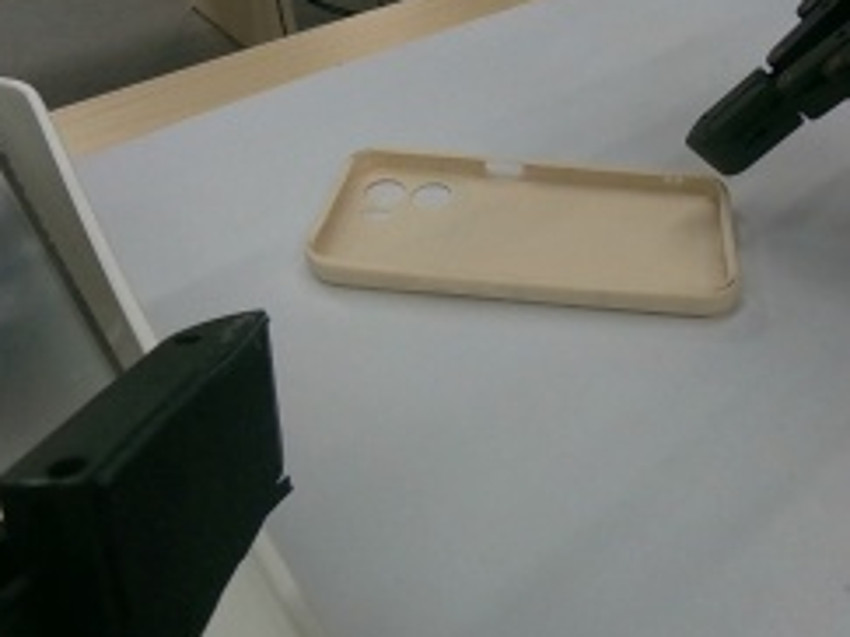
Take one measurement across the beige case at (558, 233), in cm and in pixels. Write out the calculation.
True size ≈ 16.9 cm
Endpoints: (322, 214), (733, 248)
Size in the image = √((733 - 322)² + (248 - 214)²) = 412 px
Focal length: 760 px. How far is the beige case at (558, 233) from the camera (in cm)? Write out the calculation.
Depth = focal length × true size / size in the image = 760 × 16.9 / 412 = 31.2 cm
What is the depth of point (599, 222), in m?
0.325
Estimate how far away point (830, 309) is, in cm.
28.9
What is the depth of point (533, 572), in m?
0.210
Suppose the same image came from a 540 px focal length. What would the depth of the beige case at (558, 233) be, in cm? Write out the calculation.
Depth = focal length × true size / size in the image = 540 × 16.9 / 412 = 22.2 cm
